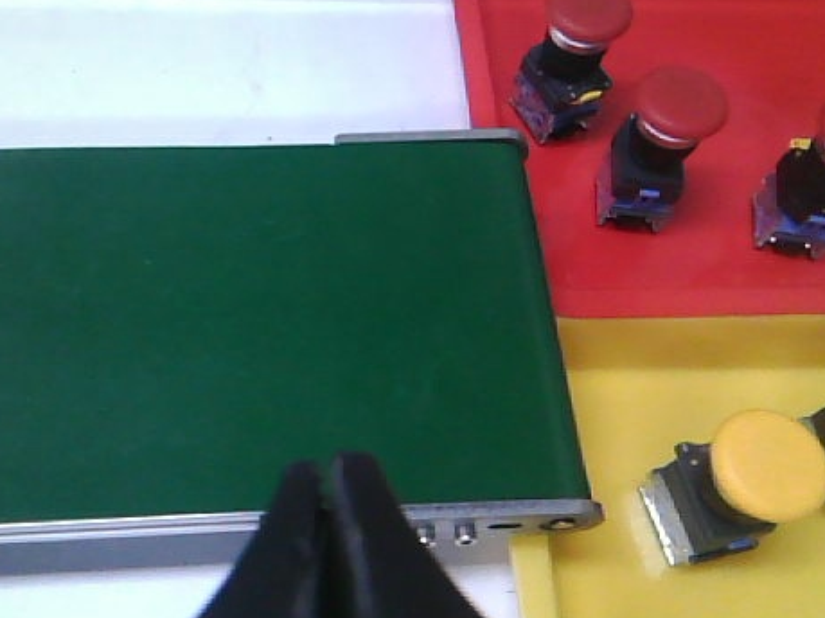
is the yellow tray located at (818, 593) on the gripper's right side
Yes

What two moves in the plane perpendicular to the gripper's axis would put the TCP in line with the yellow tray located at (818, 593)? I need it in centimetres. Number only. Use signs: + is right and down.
(18.6, 16.0)

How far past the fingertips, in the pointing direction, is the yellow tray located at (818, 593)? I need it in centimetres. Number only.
18.4

